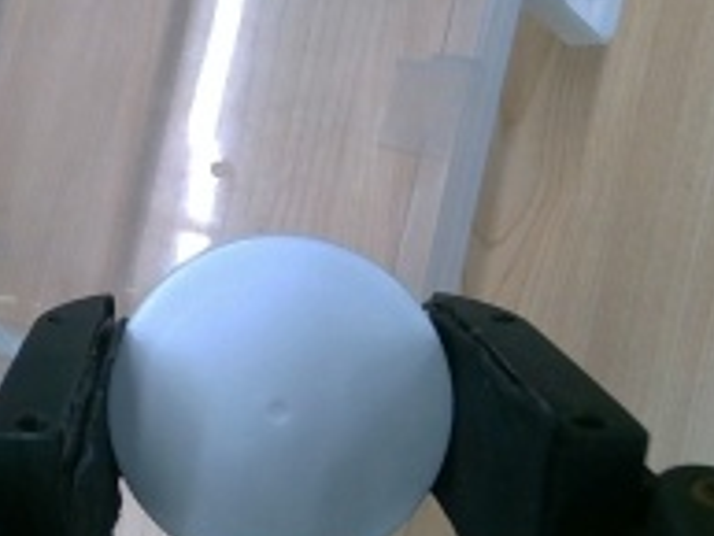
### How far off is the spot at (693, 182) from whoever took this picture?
Around 0.297 meters

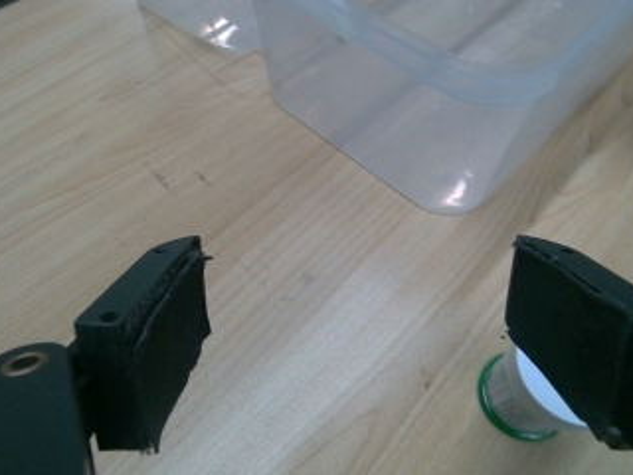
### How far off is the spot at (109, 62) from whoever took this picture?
Around 0.341 meters

